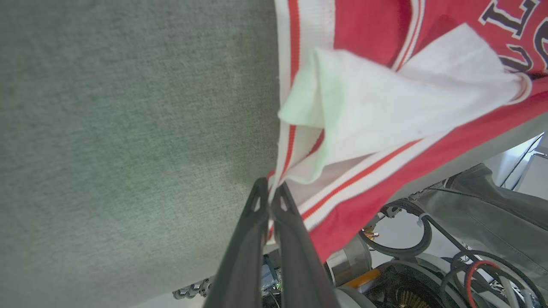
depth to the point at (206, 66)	91mm.
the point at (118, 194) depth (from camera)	108mm.
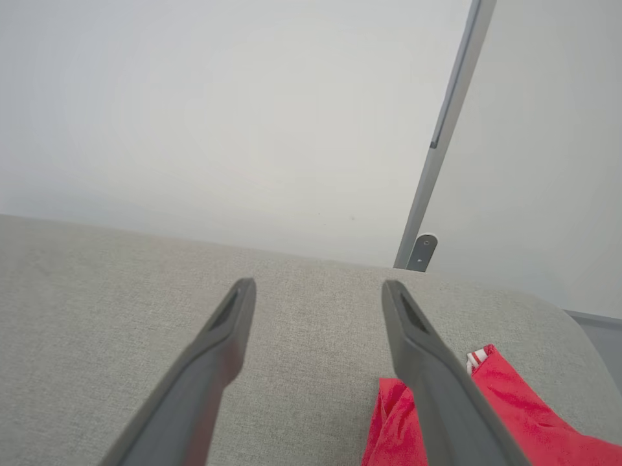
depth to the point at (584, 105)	516mm.
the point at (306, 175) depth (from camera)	579mm.
